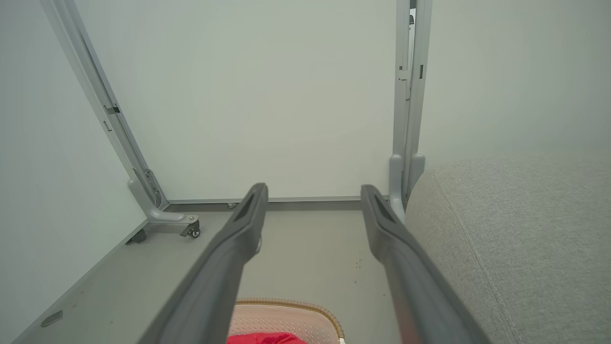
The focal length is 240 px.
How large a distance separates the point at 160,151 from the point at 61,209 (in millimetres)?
353

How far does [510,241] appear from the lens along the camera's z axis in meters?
0.274

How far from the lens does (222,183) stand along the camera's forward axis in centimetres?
93.4

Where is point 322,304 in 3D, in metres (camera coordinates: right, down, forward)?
(0.046, 0.340, 0.593)

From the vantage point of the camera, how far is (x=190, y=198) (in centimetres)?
100.1

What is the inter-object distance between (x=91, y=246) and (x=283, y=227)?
0.612 metres

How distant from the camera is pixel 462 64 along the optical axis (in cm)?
61.0

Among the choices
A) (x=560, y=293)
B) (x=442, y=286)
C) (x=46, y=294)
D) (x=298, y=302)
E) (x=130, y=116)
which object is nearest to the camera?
(x=442, y=286)

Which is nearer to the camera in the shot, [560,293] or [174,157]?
[560,293]

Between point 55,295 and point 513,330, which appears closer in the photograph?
point 513,330

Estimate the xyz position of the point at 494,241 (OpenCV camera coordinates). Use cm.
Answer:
(23.8, 8.7, 28.6)

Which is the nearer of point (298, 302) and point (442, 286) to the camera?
point (442, 286)

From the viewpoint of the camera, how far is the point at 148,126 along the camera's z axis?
862 millimetres

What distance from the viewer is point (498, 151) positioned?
69.2 centimetres

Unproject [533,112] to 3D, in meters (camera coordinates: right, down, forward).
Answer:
(0.641, -0.163, 0.629)

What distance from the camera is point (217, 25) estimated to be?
0.662 m

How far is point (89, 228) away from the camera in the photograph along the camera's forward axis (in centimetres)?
70.9

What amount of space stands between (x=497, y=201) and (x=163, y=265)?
94.2 centimetres

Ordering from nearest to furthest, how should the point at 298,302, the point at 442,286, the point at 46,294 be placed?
the point at 442,286, the point at 298,302, the point at 46,294

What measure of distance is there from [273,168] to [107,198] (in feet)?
1.843

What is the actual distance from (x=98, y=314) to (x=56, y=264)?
0.188 metres

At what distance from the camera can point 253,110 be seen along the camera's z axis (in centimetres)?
77.0

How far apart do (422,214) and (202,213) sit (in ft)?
3.001
